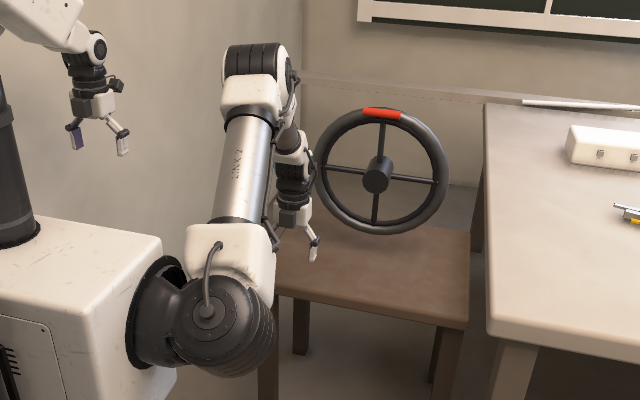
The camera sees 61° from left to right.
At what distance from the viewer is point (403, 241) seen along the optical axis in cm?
162.7

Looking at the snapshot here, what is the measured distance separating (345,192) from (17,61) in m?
2.23

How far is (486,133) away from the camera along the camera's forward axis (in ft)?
6.74

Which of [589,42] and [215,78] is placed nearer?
[215,78]

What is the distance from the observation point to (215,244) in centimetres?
60.1

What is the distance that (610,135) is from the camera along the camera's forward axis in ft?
5.94

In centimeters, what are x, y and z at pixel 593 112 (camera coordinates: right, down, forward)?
(115.5, -37.0, 230.1)

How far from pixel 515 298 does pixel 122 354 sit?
85.5 centimetres

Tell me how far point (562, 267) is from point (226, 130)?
0.90 metres

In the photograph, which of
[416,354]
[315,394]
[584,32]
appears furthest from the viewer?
[584,32]

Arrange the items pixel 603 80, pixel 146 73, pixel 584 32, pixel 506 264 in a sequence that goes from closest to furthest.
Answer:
pixel 506 264 < pixel 146 73 < pixel 584 32 < pixel 603 80

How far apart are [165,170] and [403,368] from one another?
1.10 meters

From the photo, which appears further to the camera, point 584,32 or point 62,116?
point 584,32

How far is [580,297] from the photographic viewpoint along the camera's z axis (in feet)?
3.83

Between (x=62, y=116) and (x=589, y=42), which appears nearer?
(x=62, y=116)

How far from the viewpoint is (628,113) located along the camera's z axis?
2.27 m

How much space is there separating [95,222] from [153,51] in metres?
0.55

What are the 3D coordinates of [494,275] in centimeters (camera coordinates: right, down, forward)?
(39.3, 17.0, 122.8)

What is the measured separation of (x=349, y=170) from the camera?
4.776ft

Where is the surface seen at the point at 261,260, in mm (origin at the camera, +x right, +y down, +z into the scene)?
(-65, 67, 605)

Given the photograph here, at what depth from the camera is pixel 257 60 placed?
761 millimetres

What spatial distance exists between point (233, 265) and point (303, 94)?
2.87 metres

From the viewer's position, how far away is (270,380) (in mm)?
1605
